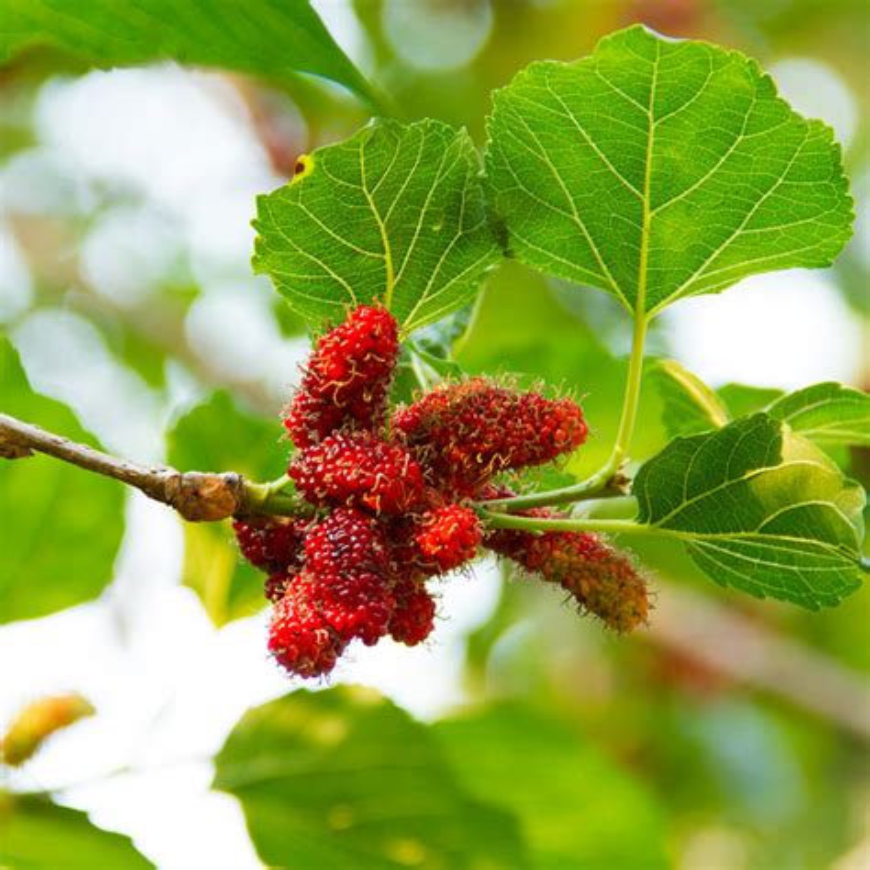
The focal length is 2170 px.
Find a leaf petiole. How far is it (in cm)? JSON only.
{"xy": [619, 452], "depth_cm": 29.4}
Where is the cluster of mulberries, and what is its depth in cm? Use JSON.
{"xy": [404, 500], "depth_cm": 27.6}
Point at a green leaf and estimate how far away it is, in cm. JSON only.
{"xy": [663, 173], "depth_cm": 29.2}
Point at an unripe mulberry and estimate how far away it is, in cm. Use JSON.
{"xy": [485, 432], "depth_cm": 28.1}
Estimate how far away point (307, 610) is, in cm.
27.0
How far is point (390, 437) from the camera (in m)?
0.288
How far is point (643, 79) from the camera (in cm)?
28.7
